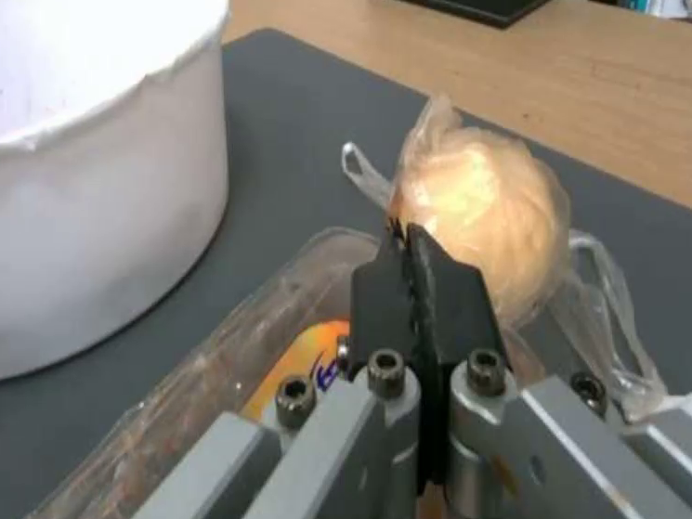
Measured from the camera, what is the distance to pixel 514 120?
1.063ft

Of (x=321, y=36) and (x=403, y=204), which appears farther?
(x=321, y=36)

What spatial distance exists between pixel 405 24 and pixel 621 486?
0.465 metres

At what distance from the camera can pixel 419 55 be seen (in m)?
0.416

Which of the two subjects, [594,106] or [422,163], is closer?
[422,163]

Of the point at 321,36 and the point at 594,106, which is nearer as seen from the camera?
the point at 594,106

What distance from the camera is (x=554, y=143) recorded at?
11.76 inches

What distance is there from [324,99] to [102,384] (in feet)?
0.756

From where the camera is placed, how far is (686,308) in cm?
19.9

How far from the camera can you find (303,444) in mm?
71

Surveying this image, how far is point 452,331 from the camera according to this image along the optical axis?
0.321ft

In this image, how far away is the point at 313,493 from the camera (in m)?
0.063

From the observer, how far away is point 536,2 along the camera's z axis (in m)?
0.462

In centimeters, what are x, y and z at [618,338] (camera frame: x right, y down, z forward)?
(12.0, 2.6, 19.3)

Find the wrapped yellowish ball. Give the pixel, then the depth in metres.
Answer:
(479, 198), 0.184 metres

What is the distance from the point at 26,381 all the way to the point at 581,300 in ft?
0.862

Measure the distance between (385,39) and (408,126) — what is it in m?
0.153

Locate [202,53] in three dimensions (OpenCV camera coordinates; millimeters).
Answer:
(-67, -73, 214)
